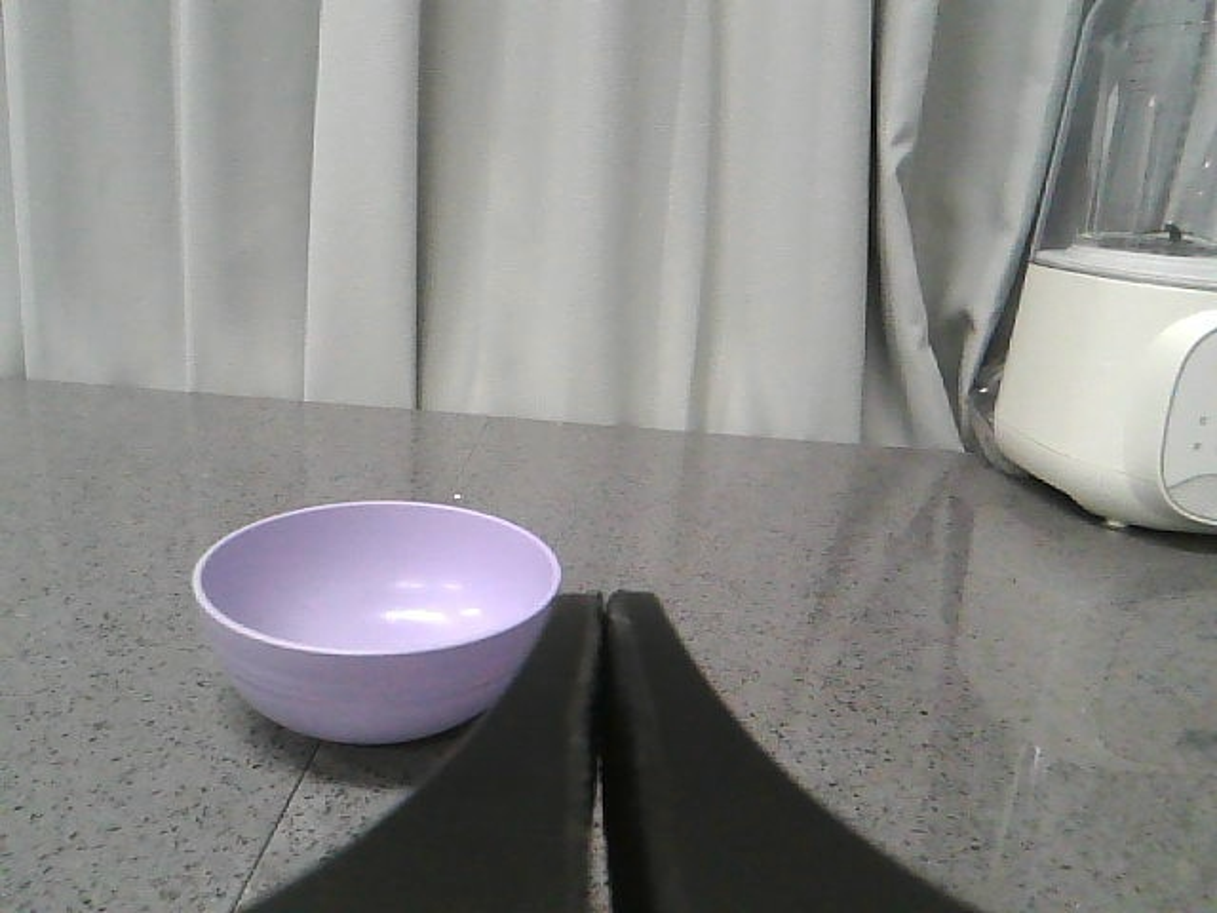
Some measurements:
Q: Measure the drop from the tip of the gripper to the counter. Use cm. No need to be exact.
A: 15
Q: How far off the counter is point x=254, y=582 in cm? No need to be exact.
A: 4
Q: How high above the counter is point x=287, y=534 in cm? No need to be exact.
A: 5
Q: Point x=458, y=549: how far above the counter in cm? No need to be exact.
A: 5
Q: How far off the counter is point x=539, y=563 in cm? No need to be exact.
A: 6
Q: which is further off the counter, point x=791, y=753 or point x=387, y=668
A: point x=387, y=668
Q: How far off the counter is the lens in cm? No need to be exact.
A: 21
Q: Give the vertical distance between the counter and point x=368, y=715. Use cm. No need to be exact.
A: 3
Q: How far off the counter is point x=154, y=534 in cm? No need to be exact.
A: 0
